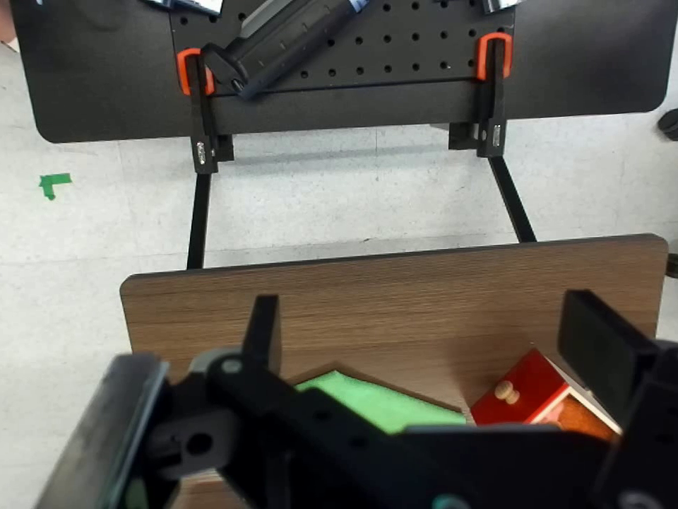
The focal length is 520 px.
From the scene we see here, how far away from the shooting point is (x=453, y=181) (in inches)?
49.98

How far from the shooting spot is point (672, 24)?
508 millimetres

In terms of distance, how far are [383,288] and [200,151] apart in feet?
0.847

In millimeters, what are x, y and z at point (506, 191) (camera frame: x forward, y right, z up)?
(1049, 339, 128)

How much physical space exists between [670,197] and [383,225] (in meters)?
0.713

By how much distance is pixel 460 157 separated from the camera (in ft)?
4.085

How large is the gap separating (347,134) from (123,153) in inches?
21.48

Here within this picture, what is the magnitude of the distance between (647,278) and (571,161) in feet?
2.357

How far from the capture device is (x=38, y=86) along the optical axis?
1.628 feet

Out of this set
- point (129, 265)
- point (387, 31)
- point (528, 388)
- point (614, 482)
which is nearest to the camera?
point (614, 482)

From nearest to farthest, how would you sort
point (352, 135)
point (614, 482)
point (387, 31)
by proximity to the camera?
1. point (614, 482)
2. point (387, 31)
3. point (352, 135)

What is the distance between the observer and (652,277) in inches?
23.62

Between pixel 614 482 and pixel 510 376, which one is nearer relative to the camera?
pixel 614 482

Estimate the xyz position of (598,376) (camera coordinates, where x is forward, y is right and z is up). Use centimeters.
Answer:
(14.0, 7.0, -3.3)

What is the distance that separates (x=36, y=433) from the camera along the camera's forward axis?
1504mm

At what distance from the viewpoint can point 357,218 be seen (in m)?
1.305

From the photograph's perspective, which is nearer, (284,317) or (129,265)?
(284,317)

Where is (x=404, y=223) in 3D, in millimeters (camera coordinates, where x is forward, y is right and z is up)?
(1310, 165, 79)

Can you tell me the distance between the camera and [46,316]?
138.9cm

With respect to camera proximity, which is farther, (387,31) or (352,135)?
(352,135)

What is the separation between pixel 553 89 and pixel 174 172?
3.196 ft

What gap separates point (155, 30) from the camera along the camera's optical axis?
19.11 inches

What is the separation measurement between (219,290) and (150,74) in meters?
0.241
